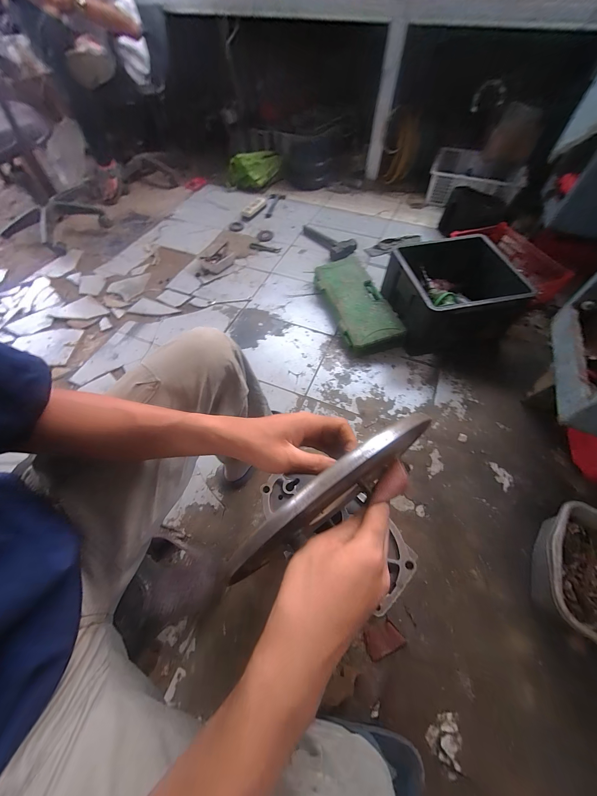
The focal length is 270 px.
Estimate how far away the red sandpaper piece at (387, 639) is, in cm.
58.7
